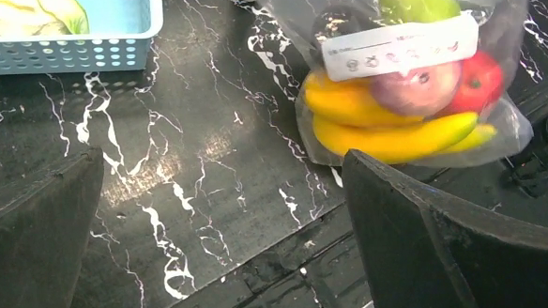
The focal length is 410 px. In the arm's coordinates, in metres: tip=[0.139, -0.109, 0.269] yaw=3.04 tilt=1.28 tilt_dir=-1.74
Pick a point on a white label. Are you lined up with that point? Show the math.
White label: at (398, 47)
Spot straight below the gripper: (166, 232)
Offset right in the picture: about 0.160 m
Offset up in the picture: about 0.125 m
Picture right, in the arm's axes = (cos(yaw), sin(yaw)) = (cos(3.04), sin(3.04)) = (-0.995, 0.101)
Picture up, in the arm's axes = (-sin(yaw), cos(yaw)) = (-0.101, -0.995)
Move = offset right * picture right + offset up * picture up = 0.160 * (-0.995, 0.101) + 0.125 * (-0.101, -0.995) = (-0.172, -0.108) m
Target = tip + move = (0.139, -0.109) + (-0.172, -0.108) = (-0.033, -0.217) m
Length of the move = sqrt((-0.172)^2 + (-0.108)^2) = 0.203 m
Lined up (within 0.02 m)? 0.203 >= 0.02, so no
